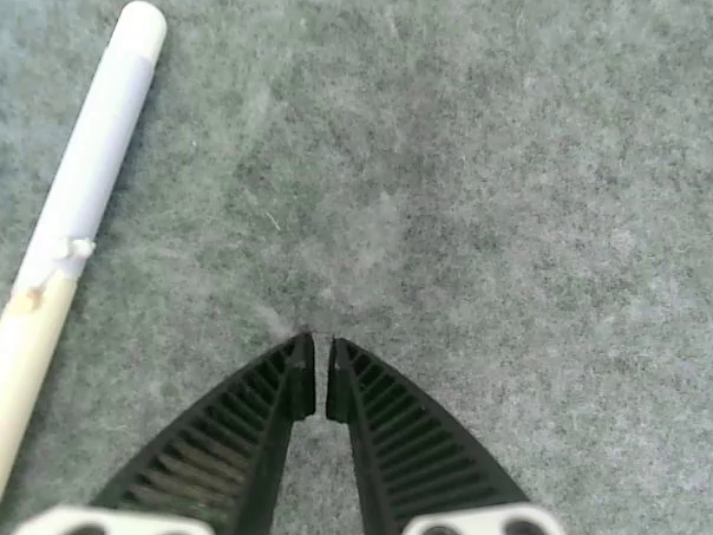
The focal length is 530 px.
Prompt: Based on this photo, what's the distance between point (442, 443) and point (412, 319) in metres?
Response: Straight line: 0.061 metres.

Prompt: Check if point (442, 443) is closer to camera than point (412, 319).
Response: Yes.

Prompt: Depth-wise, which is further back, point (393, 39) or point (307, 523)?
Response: Looks like point (393, 39).

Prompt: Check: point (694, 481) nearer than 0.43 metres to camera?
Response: Yes.

